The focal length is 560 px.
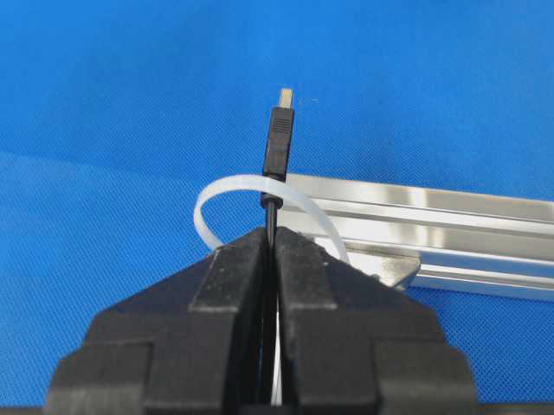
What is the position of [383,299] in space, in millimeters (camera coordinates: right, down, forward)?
(17, 13, 89)

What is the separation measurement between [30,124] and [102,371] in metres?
0.217

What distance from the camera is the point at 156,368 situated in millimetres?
70

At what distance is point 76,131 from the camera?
256mm

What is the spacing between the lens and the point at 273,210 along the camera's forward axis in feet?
0.520

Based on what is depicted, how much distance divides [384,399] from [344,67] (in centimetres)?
23.6

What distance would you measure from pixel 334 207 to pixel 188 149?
8.3 cm

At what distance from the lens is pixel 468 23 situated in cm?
30.2

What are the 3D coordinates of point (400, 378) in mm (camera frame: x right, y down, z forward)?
(16, 20, 69)

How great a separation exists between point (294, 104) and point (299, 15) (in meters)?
0.068

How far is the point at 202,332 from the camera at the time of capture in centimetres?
7.7

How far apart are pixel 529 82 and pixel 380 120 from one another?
81 mm

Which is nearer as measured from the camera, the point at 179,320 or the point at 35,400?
the point at 179,320

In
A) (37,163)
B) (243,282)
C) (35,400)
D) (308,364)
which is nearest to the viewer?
(308,364)

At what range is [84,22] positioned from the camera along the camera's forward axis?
0.299m

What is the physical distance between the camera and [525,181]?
0.794 ft

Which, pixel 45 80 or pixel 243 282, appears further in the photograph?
pixel 45 80

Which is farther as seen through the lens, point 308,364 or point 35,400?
point 35,400

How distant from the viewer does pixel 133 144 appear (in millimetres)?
252

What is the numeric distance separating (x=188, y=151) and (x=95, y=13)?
114 mm

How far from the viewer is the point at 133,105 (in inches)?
10.44

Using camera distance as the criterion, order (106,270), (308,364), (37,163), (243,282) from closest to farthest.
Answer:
(308,364)
(243,282)
(106,270)
(37,163)

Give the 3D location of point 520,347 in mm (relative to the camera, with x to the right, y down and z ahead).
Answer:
(88, 47, 200)
